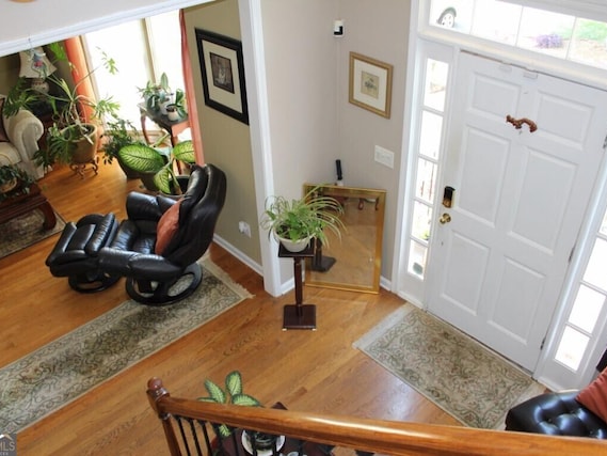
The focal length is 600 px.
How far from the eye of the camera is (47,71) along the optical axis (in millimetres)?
6428

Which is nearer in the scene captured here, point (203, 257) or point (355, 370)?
point (355, 370)

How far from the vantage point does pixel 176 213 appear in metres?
4.65

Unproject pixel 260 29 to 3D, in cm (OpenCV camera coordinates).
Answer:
(-27, -127, 384)

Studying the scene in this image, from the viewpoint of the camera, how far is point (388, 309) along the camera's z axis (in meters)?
4.78

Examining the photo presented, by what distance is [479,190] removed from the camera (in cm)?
391

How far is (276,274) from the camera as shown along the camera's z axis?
4864 millimetres

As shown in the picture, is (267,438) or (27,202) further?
(27,202)

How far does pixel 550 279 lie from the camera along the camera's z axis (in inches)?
148

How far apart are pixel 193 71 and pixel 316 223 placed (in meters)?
1.63

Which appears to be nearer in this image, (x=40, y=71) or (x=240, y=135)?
(x=240, y=135)

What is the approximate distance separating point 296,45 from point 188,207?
144 centimetres

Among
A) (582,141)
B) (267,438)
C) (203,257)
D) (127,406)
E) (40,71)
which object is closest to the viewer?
(267,438)

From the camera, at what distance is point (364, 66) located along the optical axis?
4.19 metres

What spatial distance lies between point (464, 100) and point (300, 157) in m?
1.35

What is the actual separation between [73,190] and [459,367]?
14.3 feet

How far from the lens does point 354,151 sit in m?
4.67

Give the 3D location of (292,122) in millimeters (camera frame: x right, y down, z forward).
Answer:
(-78, -770, 4367)

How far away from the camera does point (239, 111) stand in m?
4.39

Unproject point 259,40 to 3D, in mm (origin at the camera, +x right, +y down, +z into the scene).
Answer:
(-283, -1214, 3866)

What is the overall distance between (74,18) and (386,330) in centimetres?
303

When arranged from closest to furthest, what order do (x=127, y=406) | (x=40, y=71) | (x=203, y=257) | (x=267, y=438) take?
1. (x=267, y=438)
2. (x=127, y=406)
3. (x=203, y=257)
4. (x=40, y=71)

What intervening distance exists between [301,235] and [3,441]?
7.50 ft
